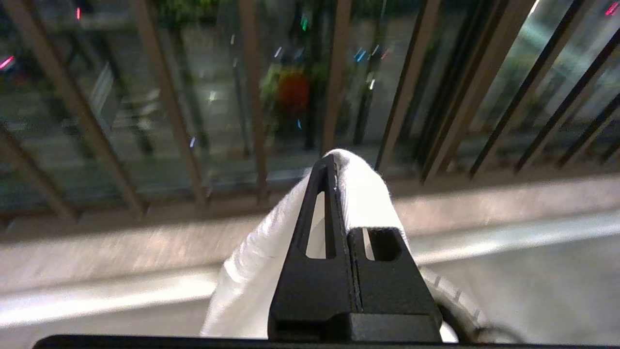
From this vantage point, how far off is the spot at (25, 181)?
About 23.6 inches
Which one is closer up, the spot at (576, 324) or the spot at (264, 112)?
The spot at (264, 112)
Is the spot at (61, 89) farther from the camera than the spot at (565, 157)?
No
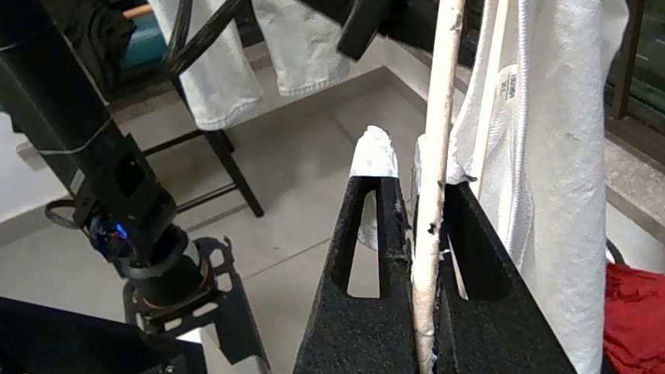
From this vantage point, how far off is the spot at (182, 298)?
About 25.3 inches
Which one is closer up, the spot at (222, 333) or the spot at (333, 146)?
The spot at (222, 333)
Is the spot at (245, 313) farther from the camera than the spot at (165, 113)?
No
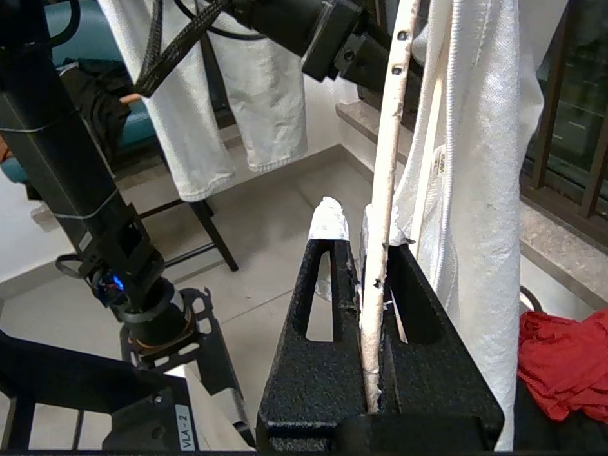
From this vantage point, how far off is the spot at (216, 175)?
About 40.2 inches
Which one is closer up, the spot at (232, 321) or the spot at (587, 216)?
The spot at (587, 216)
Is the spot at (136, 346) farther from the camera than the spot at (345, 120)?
No
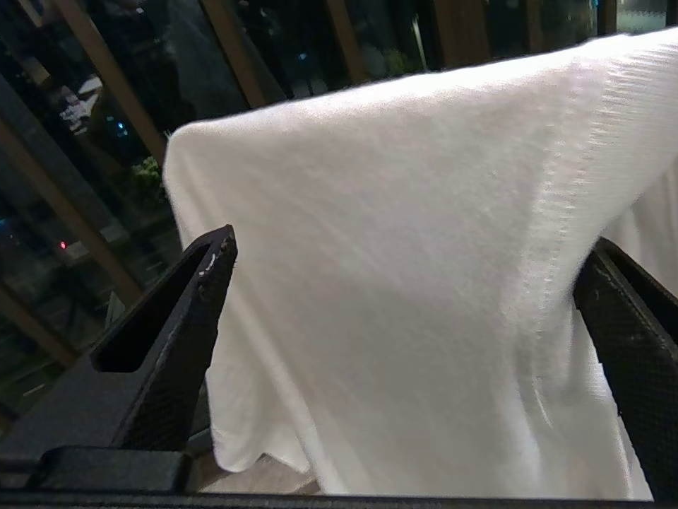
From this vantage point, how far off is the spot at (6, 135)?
About 21.5 inches
